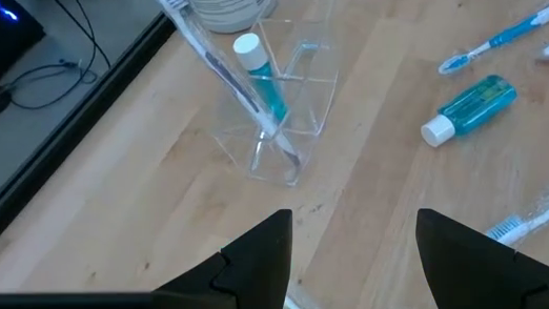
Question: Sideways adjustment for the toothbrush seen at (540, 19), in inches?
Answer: Right by 8.5 inches

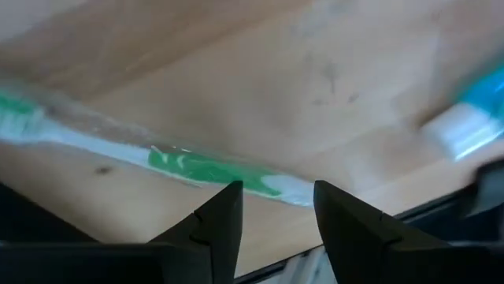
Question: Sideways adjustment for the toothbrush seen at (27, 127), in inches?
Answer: Left by 3.6 inches

